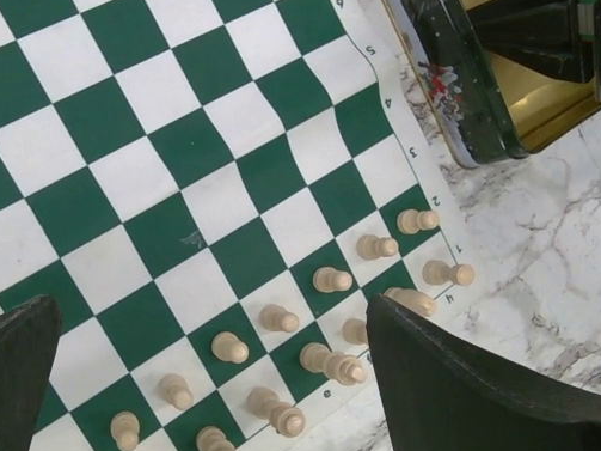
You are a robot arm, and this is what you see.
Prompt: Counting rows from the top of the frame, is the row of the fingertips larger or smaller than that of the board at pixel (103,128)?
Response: Larger.

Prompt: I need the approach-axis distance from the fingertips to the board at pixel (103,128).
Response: 5.8 in.

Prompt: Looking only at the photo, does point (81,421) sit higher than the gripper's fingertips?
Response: No.

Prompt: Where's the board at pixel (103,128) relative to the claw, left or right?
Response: Left.

